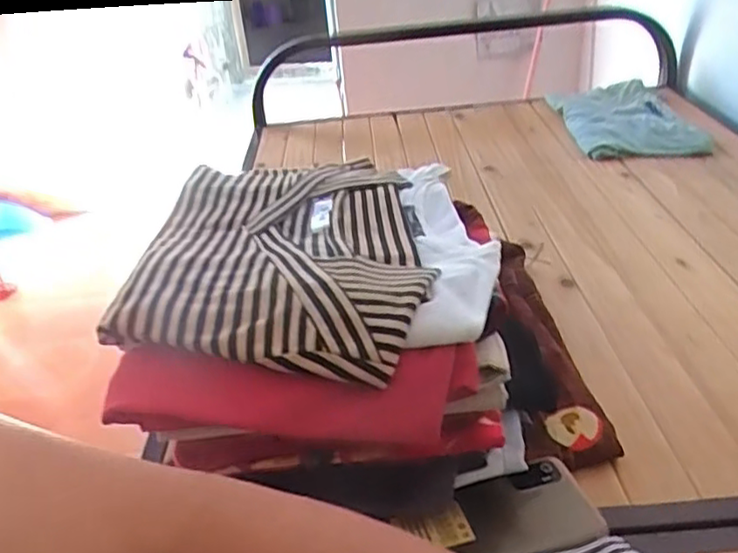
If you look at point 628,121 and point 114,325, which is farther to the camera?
point 628,121

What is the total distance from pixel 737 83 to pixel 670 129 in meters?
0.238

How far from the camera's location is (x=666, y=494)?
46.8cm

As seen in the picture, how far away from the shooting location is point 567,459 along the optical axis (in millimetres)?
491

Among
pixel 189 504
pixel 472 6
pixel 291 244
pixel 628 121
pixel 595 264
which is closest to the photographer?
pixel 189 504

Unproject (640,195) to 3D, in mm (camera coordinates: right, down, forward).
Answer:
(370, -110, 905)

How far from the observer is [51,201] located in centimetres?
201.4

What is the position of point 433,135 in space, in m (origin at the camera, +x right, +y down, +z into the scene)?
(0.126, -0.276, 1.297)

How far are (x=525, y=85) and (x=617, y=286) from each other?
1.363m

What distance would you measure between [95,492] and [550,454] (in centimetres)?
36.1

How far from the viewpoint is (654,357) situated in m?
0.596

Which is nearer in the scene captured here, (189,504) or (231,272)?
(189,504)

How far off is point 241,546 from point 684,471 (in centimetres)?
38.1

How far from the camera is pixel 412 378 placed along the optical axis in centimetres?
37.9

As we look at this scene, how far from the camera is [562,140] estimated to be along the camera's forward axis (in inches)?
42.59

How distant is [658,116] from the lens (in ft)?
3.597

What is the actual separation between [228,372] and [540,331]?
290mm

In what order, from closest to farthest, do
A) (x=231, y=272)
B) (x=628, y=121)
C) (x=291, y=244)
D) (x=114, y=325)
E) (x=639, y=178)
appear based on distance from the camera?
1. (x=114, y=325)
2. (x=231, y=272)
3. (x=291, y=244)
4. (x=639, y=178)
5. (x=628, y=121)

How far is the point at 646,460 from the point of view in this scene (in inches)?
19.37

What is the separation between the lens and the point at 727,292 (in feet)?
2.228

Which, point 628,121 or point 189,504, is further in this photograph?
point 628,121

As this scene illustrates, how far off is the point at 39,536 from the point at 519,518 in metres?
0.393

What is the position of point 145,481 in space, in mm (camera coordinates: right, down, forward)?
(-77, 71, 229)
